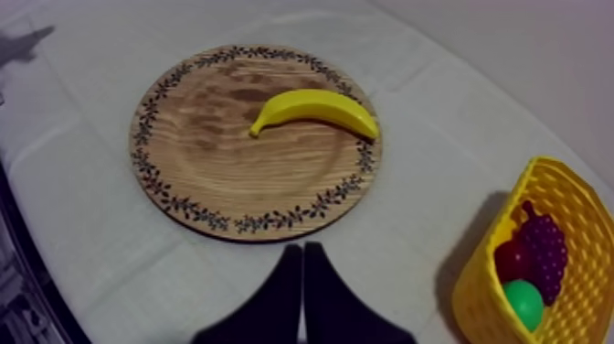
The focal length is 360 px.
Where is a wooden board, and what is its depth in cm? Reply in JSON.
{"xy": [260, 188], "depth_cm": 37.4}
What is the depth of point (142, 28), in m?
0.497
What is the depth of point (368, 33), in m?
0.580
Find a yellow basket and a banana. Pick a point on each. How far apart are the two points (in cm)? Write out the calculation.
Yellow basket: pixel (574, 324), depth ≈ 29.0 cm
Banana: pixel (299, 104), depth ≈ 41.1 cm
Offset in the image plane ≈ 39.3 cm
Depth offset = 41.1 − 29.0 = 12.1 cm
Total distance = √(offset in the image plane² + depth offset²) = √(39.3² + 12.1²) = 41.1 cm
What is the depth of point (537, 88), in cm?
52.5
